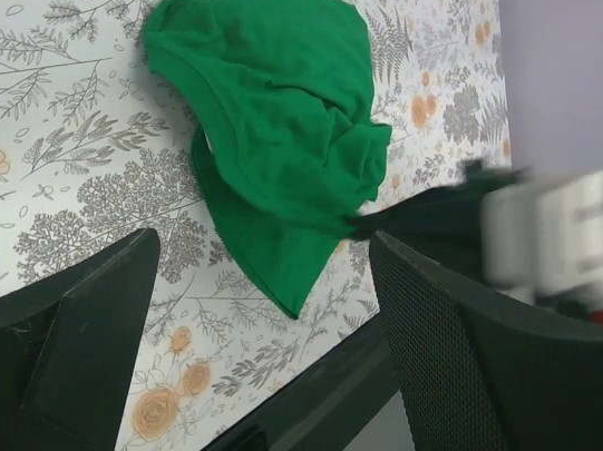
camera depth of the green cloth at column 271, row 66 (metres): 0.37
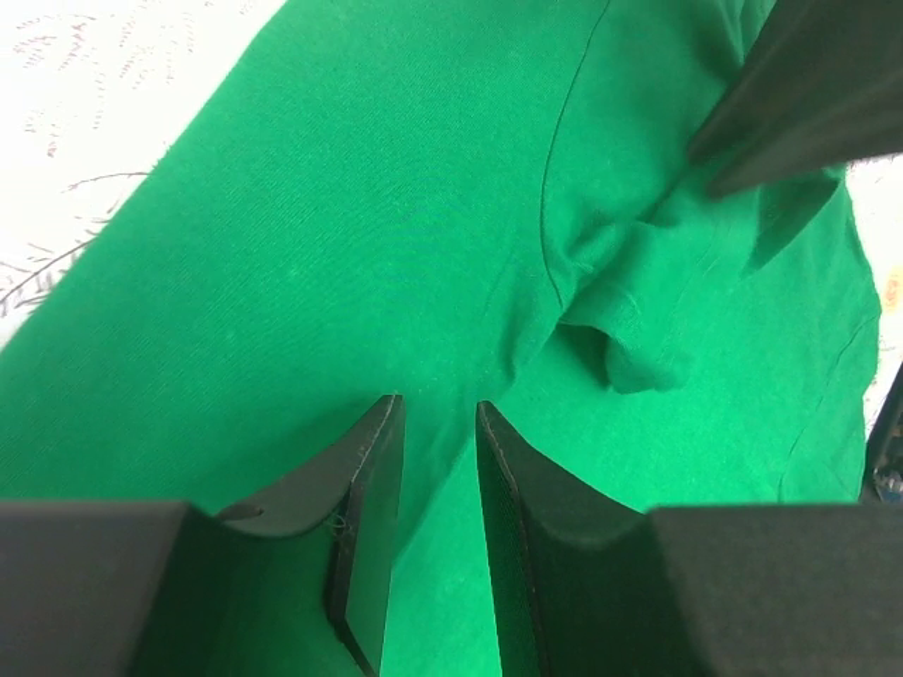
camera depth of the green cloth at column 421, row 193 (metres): 0.16
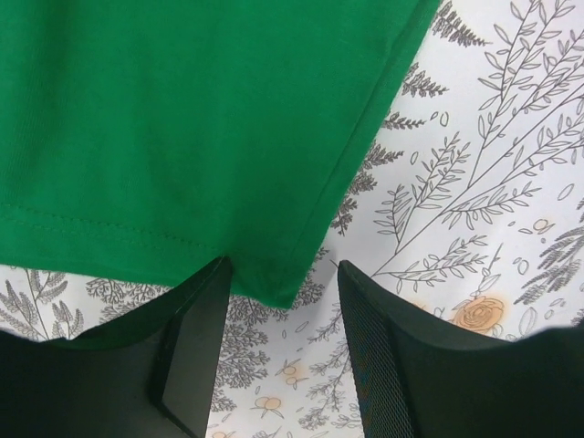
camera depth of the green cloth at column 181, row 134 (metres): 0.12
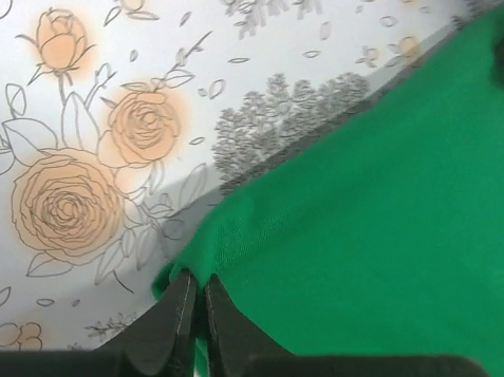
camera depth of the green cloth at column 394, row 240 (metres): 0.20
